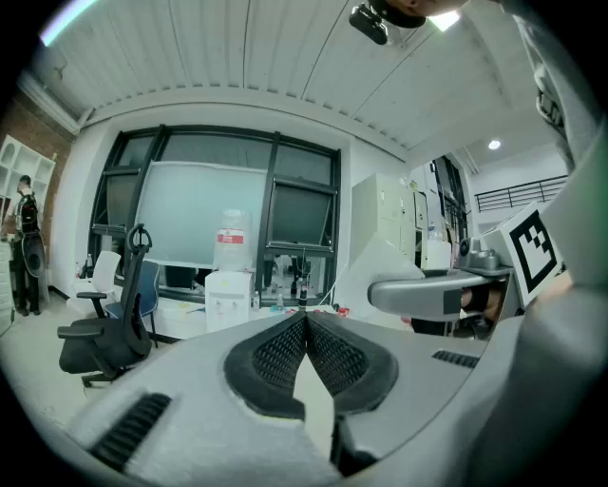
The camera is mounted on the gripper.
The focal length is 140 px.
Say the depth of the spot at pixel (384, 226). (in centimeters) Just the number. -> 118.4
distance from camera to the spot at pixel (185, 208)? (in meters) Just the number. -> 1.368
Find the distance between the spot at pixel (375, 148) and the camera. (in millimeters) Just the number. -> 1808
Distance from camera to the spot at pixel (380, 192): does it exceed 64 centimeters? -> yes
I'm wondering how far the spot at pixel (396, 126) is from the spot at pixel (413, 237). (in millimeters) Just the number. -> 1630
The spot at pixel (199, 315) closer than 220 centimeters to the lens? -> yes
